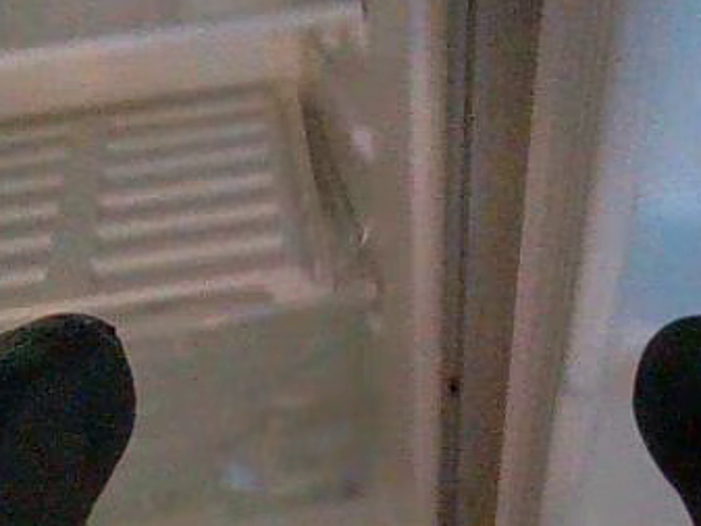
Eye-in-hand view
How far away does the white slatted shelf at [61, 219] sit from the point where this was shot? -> The camera is 21.8 inches from the white slatted shelf at [61, 219].
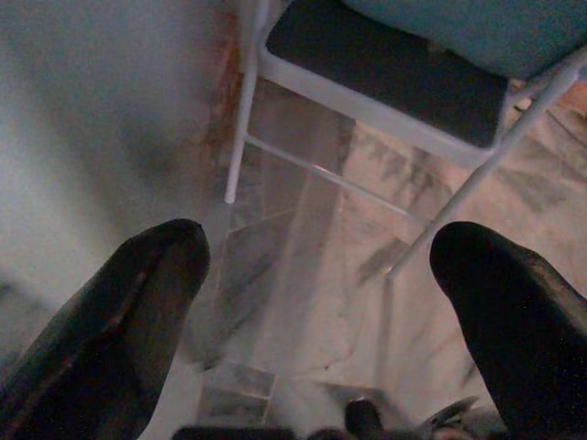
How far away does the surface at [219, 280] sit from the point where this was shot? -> The camera is 30.6 inches from the surface at [219, 280].
